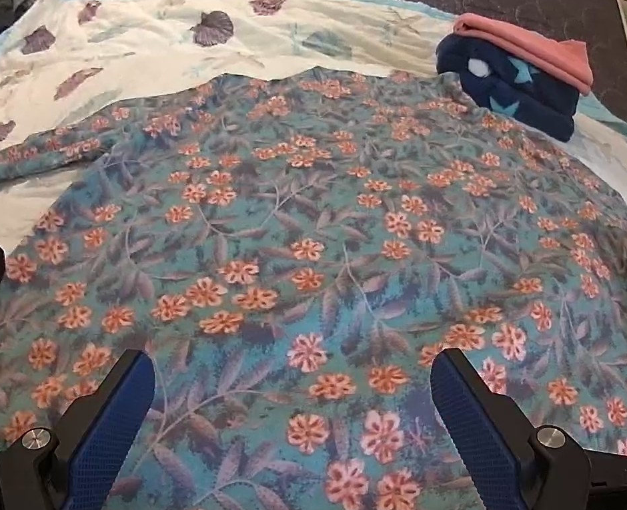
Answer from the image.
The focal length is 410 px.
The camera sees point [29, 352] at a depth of 159 mm.
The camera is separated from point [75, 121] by 424 mm.
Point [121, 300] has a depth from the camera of 190 mm.
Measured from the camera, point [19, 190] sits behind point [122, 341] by 97 mm.
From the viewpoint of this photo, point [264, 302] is 196 mm away.
